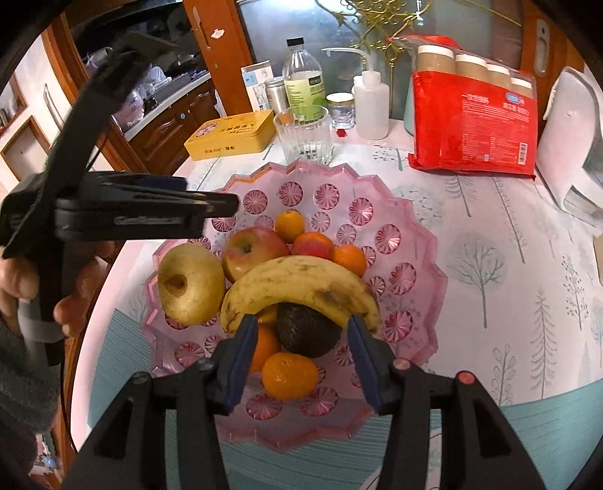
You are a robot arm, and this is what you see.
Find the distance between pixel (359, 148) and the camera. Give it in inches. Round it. 14
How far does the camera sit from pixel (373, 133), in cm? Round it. 36
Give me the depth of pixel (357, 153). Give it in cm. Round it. 35
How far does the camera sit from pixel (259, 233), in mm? 218
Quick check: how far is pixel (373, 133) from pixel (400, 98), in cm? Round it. 15
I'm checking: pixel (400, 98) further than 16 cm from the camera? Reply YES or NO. YES
